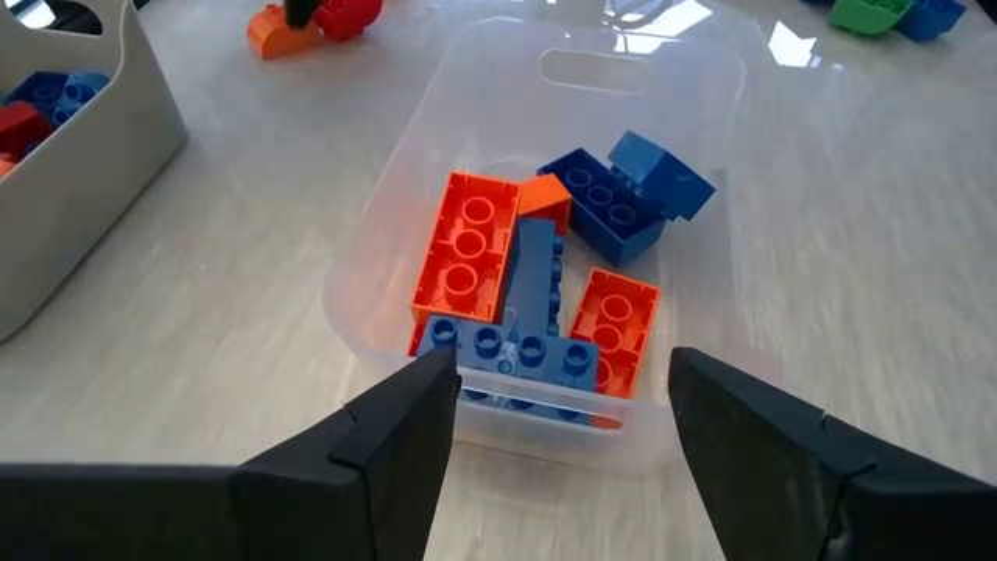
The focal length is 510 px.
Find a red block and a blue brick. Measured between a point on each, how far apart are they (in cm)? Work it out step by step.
Red block: pixel (617, 306), depth ≈ 21.9 cm
Blue brick: pixel (549, 359), depth ≈ 17.8 cm
Gap across the image ≈ 3.7 cm
Depth gap = 21.9 - 17.8 = 4.1 cm
Straight-line distance = sqrt(gap across the image^2 + depth gap^2) = sqrt(3.7^2 + 4.1^2) = 5.5 cm
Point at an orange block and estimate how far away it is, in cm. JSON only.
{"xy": [278, 41], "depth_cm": 37.0}
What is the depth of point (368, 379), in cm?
22.4
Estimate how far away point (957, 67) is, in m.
0.38
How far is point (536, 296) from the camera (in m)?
0.20
